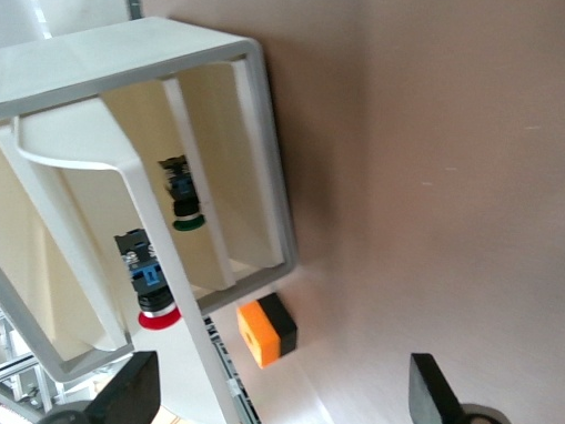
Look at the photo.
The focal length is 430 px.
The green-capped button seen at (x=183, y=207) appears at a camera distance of 47.5 cm.
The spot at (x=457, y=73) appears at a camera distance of 21.7 cm.
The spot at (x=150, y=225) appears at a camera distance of 27.6 cm.
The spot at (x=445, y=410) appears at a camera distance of 11.1 cm.
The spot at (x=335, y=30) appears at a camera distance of 29.8 cm.
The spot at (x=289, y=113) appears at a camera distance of 40.9 cm.
